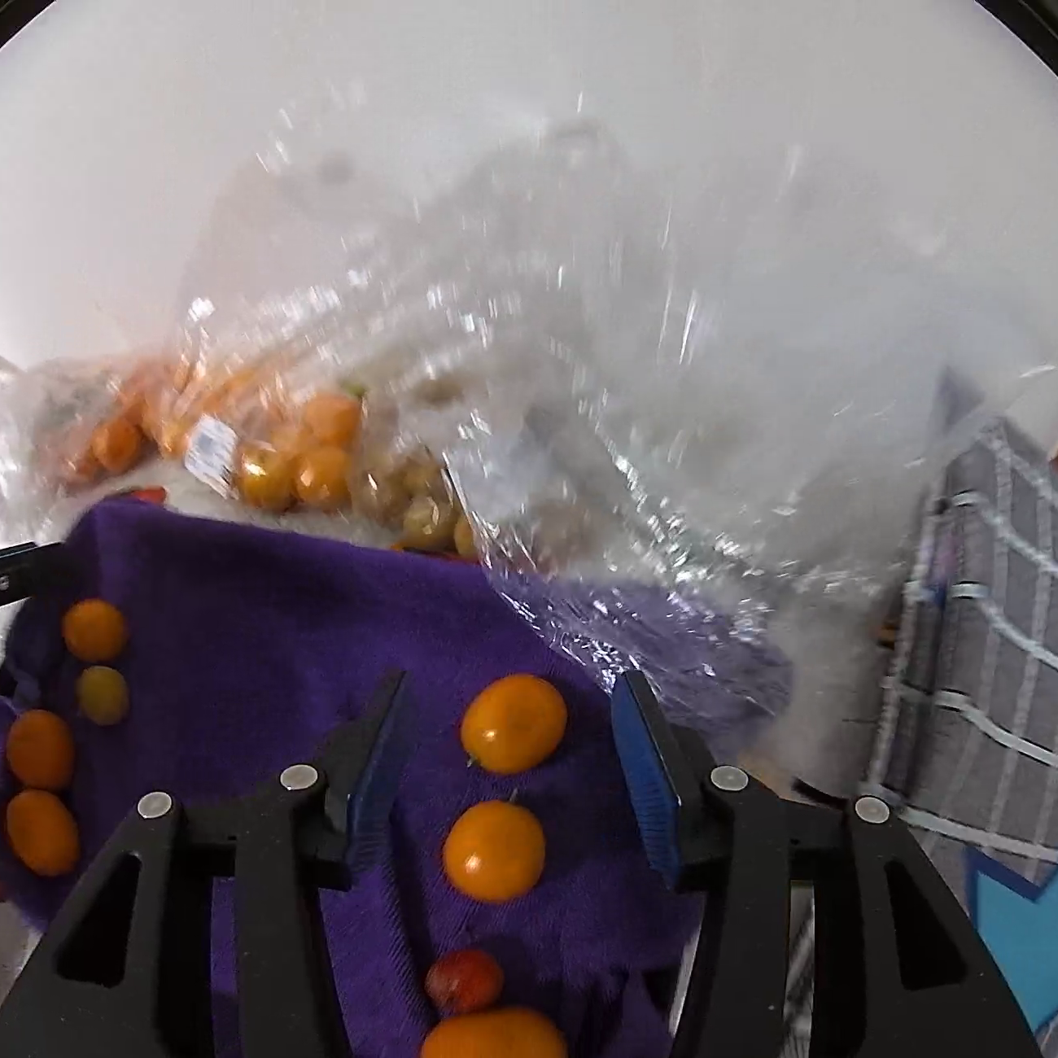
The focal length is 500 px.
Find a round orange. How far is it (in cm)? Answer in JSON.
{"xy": [514, 721], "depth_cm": 15.3}
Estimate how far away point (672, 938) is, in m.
0.108
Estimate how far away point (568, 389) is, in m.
0.182
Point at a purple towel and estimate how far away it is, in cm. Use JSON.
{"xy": [261, 640], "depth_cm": 19.8}
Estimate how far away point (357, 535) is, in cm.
24.1
